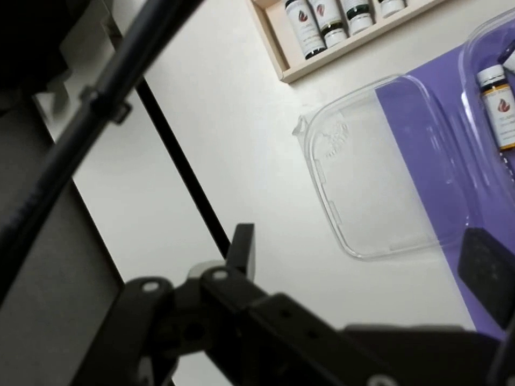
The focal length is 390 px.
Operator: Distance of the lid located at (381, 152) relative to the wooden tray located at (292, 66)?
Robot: 13.3 centimeters
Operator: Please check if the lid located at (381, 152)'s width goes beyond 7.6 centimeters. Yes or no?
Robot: yes
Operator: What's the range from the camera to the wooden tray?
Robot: 42.7 centimeters
